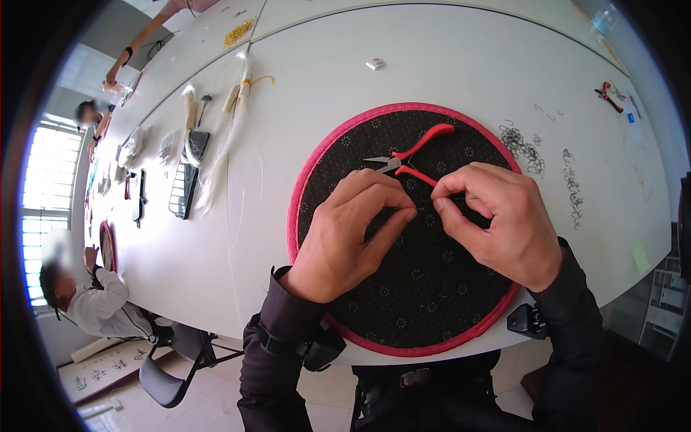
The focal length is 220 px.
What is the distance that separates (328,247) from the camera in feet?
0.52

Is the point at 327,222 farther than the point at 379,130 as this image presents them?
No

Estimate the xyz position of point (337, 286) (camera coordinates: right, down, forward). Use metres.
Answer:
(-0.019, 0.049, 0.180)

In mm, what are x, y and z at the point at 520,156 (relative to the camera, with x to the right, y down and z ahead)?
(209, -92, 221)

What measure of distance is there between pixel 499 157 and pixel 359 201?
0.18 metres

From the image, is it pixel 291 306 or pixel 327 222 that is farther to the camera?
pixel 291 306

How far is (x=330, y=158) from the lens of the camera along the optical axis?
0.822 feet

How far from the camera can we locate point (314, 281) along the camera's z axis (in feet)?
0.58

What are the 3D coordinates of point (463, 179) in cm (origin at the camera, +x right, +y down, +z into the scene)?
(7.6, -3.6, 14.7)

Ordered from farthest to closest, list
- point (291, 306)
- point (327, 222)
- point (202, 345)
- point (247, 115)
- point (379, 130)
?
1. point (202, 345)
2. point (247, 115)
3. point (379, 130)
4. point (291, 306)
5. point (327, 222)

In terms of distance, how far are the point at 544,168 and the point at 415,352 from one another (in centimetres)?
29.5

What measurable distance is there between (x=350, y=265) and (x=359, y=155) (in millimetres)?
135

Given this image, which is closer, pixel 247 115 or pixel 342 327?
pixel 342 327

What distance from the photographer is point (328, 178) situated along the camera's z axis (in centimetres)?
25.0

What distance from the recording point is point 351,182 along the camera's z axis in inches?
6.94

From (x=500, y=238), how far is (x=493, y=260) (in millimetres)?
19

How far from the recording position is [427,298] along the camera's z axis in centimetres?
23.0

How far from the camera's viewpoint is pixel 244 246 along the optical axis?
287 mm

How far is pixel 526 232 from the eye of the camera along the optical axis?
0.398ft

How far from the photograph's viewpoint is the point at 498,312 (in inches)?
8.30

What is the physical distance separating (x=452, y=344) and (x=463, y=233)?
0.15 meters

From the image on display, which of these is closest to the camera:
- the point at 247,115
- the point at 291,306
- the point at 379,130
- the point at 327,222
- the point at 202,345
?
the point at 327,222

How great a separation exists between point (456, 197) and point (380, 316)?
0.15 meters
